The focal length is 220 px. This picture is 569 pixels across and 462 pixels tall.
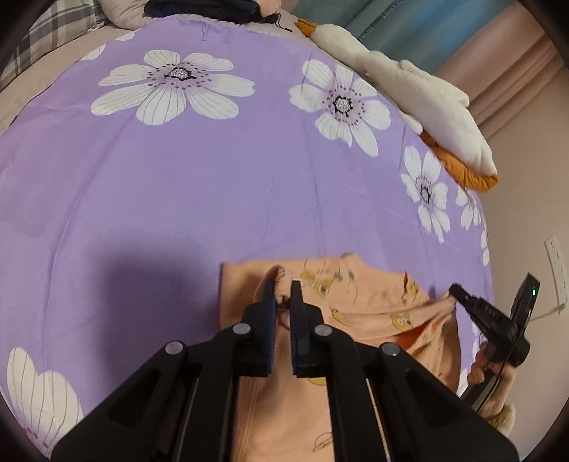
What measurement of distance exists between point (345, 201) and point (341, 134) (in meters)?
0.16

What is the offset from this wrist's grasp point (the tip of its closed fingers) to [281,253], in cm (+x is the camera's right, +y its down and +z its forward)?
(-0.4, -1.6, 6.4)

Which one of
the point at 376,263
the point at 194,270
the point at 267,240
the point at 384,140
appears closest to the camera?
the point at 194,270

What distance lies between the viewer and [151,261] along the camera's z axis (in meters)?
0.14

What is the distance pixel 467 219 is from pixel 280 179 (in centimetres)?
69.9

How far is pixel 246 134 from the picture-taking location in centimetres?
24.3

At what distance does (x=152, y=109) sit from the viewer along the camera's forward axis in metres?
0.19

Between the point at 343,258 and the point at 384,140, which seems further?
the point at 384,140

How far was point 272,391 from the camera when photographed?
0.11 meters

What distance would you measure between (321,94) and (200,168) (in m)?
0.32

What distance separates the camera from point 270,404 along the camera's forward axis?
10.4cm

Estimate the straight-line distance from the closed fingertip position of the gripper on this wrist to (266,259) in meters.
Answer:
0.06

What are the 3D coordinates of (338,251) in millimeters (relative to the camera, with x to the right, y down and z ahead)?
(57, 21, 230)

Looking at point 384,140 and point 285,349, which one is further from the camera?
point 384,140

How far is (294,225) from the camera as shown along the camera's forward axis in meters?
0.22

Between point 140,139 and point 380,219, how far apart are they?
1.058 ft

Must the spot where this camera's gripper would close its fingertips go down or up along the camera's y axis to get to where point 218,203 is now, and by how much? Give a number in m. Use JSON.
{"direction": "up", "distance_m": 0.060}

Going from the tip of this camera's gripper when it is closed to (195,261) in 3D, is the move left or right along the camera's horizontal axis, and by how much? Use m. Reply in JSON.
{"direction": "left", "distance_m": 0.068}

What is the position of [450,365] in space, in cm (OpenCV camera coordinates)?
(25.0, 20.2, 21.2)

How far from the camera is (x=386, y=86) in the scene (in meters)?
0.50

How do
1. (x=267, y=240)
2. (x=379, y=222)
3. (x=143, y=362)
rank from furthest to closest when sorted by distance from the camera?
(x=379, y=222) > (x=267, y=240) > (x=143, y=362)

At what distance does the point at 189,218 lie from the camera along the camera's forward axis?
165 mm

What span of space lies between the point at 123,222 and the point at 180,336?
95 millimetres

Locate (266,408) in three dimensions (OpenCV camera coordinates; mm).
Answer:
(-12, 108, 102)

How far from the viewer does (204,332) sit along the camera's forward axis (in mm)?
134

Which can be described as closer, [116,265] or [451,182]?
[116,265]

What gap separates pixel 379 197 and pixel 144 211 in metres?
0.33
